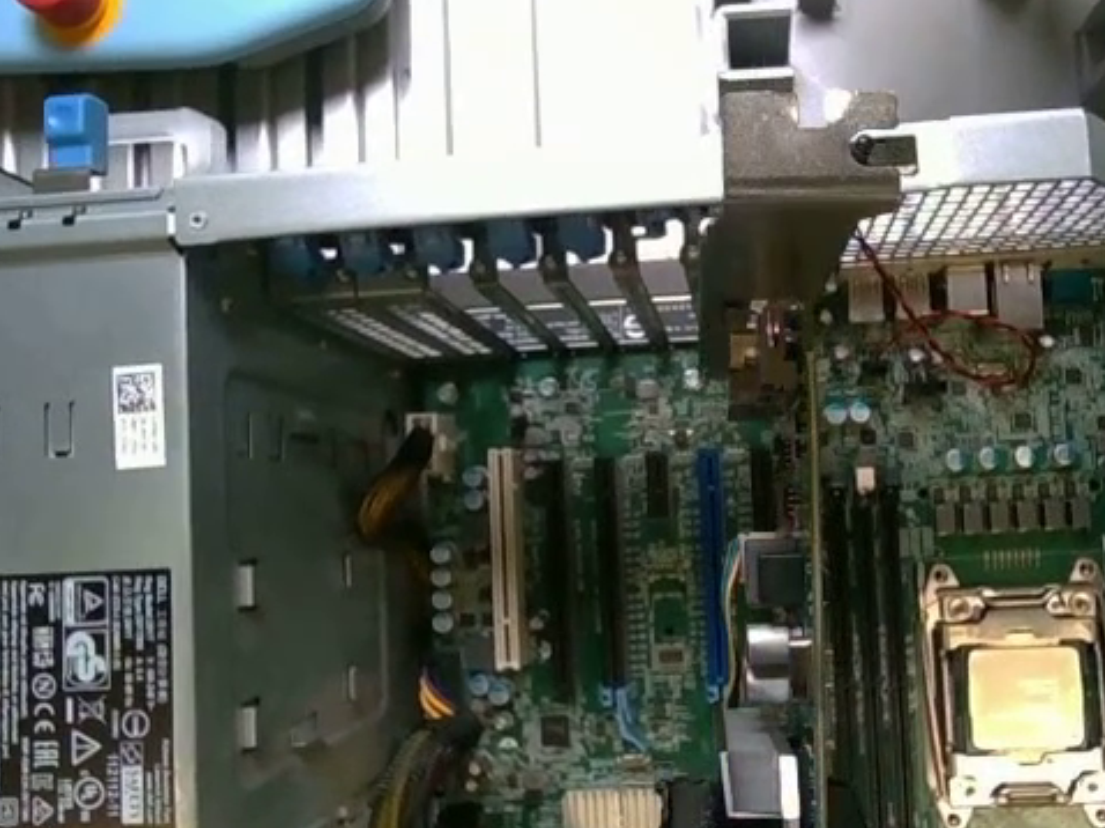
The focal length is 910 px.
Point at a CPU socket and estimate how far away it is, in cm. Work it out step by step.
Pixel: (1027, 725)
Edge pixels: (1023, 588), (1031, 803)
Span in the image = √((1031 - 1023)² + (803 - 588)²) = 215 px
True span ≈ 8.1 cm
Depth = focal length × true span / span in the image = 910 × 8.1 / 215 = 34.3 cm
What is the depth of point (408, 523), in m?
0.356
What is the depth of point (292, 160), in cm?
40.0
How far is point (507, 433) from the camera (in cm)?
36.9
